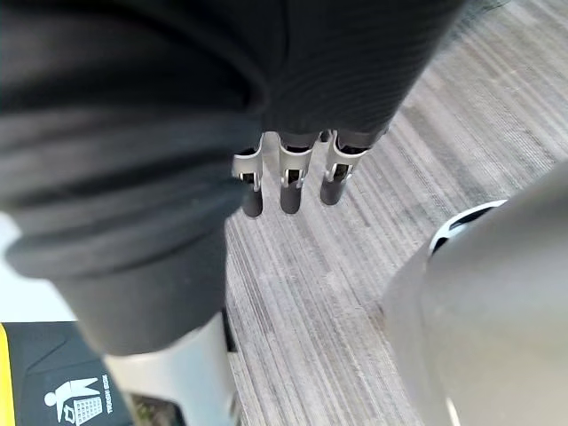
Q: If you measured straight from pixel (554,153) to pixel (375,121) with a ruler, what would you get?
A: Approx. 587mm
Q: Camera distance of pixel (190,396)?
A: Approx. 66mm
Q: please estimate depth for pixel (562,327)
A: Approx. 83mm
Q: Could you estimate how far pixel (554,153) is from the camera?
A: Approx. 453mm
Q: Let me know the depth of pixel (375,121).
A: Approx. 88mm
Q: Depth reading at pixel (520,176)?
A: Approx. 469mm
